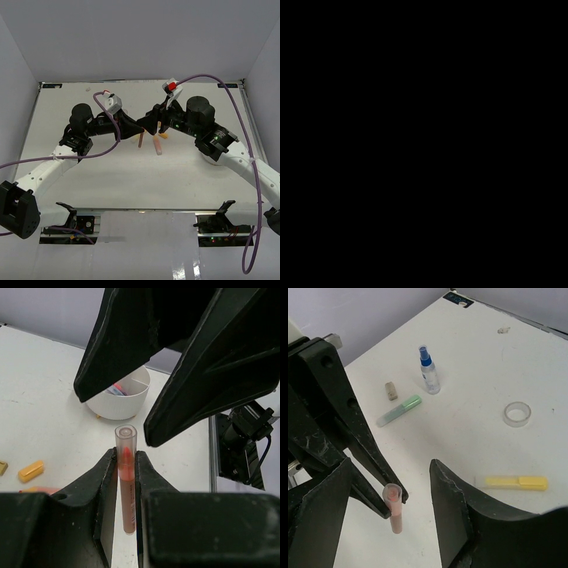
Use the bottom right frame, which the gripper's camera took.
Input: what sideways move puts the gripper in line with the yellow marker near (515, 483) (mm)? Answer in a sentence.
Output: The left-right offset of the yellow marker near (515, 483) with respect to the end effector is 207 mm to the right.
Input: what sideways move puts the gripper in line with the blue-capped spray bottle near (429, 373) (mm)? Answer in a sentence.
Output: The left-right offset of the blue-capped spray bottle near (429, 373) with respect to the end effector is 67 mm to the right.
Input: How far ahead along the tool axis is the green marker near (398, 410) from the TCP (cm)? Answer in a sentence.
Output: Ignoring sideways offset, the green marker near (398, 410) is ahead of the fingertips along the gripper's axis by 33.5 cm.
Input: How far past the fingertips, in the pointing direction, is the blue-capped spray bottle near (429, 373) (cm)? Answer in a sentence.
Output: The forward offset of the blue-capped spray bottle near (429, 373) from the gripper's fingertips along the gripper's axis is 35.8 cm.
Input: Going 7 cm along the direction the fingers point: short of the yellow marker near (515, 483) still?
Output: yes
